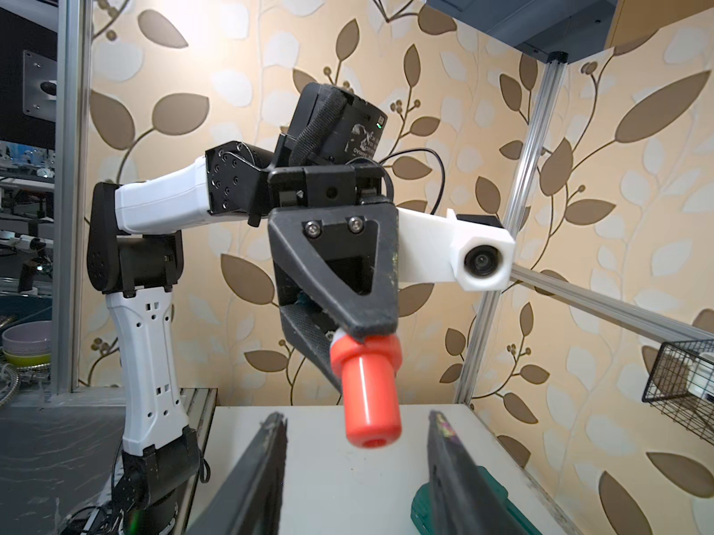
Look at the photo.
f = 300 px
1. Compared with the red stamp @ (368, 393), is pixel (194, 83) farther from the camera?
yep
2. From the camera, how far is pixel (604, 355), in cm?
That's 60.7 cm.
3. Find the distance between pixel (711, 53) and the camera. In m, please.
Depth: 0.507 m.
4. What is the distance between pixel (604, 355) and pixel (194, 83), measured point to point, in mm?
roughly 979 mm
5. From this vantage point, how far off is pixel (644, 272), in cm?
Its depth is about 56.1 cm.
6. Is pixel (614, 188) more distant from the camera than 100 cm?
nope
